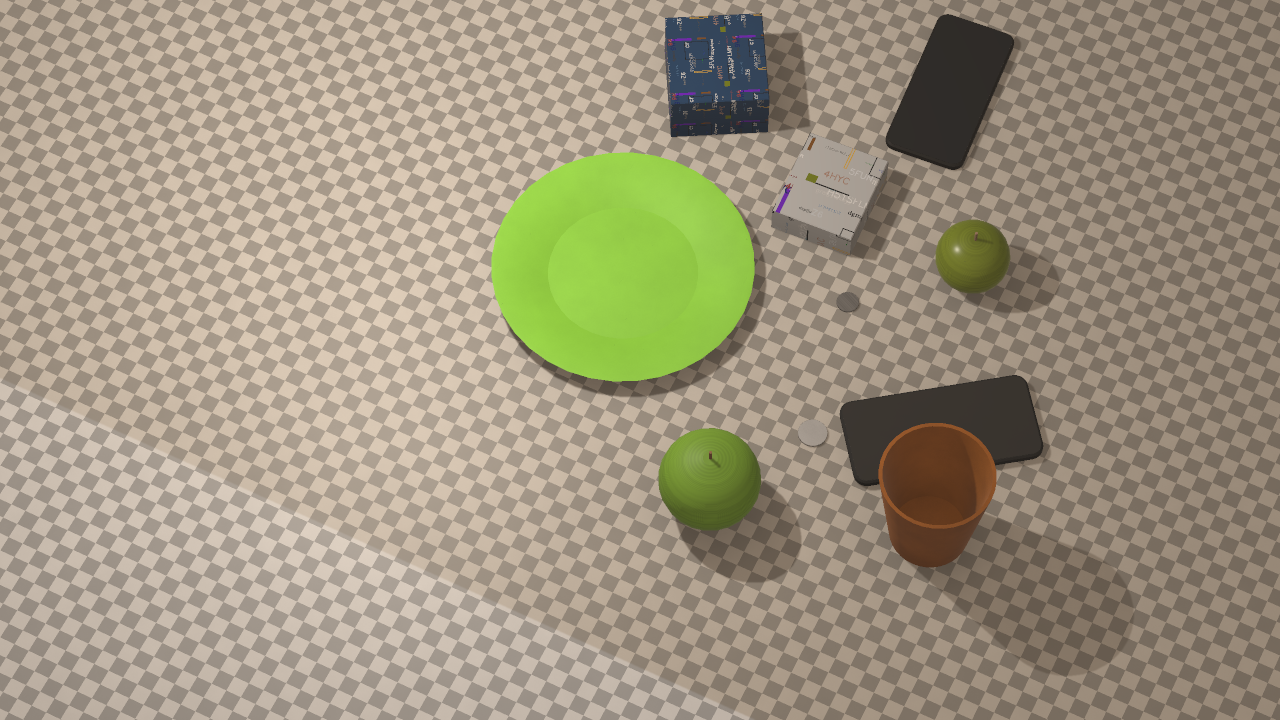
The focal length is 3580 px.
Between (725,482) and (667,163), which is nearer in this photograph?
(725,482)

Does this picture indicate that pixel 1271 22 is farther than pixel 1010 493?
Yes

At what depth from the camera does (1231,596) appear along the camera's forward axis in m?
2.842

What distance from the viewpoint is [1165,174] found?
3.026 metres

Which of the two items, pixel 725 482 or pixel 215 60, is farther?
pixel 215 60

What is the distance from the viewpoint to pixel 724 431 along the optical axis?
2.842 meters

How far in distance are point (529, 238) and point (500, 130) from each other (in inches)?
4.58

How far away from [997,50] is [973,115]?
0.070 meters

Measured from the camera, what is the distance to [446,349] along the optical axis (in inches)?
116.09

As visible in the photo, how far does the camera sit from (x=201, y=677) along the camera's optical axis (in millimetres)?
2811

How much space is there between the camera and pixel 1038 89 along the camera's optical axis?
3.066 metres

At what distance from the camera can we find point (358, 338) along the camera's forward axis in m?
2.954

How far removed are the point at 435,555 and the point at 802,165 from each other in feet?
1.505

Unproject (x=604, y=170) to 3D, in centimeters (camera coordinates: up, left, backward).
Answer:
(16.0, 3.0, -301.3)

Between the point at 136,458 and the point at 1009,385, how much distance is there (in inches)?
28.07

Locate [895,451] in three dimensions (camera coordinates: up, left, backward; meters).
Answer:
(-0.072, -0.200, -2.804)

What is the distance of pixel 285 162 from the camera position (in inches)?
119.45

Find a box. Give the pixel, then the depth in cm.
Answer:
(716, 75), 301.0 cm
